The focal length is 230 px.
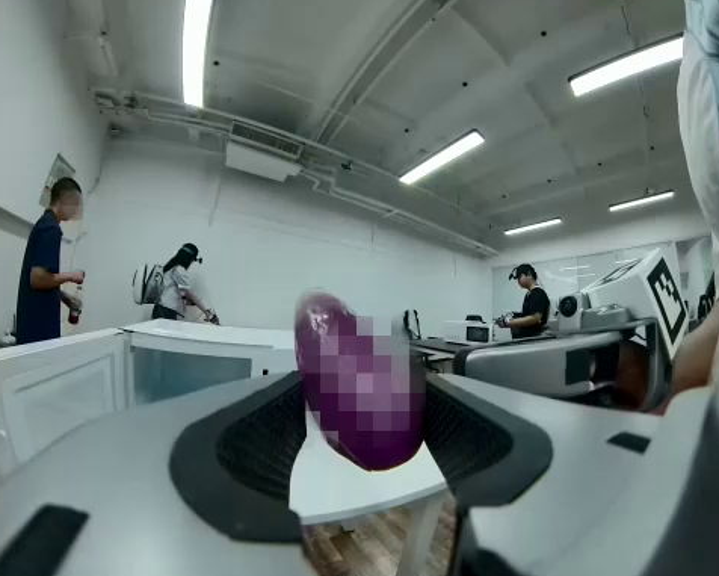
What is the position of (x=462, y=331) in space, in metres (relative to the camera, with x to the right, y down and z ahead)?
(1.183, 0.518, 2.468)

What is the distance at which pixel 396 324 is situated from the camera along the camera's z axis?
14.386ft

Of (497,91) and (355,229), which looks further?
(355,229)

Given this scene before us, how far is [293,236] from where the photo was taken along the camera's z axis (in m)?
3.39

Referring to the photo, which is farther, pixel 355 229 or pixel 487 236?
pixel 487 236

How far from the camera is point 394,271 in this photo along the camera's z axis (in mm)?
4401

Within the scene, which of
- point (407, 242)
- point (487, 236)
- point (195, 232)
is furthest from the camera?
point (487, 236)

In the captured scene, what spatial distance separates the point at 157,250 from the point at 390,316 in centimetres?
385.8

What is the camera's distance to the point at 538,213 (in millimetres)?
4645

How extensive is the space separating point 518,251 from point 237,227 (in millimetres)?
6447

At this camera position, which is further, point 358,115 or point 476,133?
point 358,115

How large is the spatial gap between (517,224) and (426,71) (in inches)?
187.38

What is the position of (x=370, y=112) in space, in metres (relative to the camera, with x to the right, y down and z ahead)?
(0.143, -2.390, 2.593)

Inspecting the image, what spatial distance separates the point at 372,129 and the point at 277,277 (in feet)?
8.65

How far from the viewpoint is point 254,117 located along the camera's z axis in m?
2.48

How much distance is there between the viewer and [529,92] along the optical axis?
1857 mm

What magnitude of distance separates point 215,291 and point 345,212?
2441 millimetres

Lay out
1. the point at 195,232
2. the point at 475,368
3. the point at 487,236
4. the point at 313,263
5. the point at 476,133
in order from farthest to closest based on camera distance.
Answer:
the point at 487,236
the point at 313,263
the point at 195,232
the point at 476,133
the point at 475,368

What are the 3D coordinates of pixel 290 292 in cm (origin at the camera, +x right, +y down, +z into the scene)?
(-103.4, 7.5, 335.8)

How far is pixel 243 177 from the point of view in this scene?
2939 mm

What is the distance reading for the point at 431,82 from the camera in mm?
2039

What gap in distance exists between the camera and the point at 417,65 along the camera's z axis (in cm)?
183.2

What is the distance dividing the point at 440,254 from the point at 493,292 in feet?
7.22
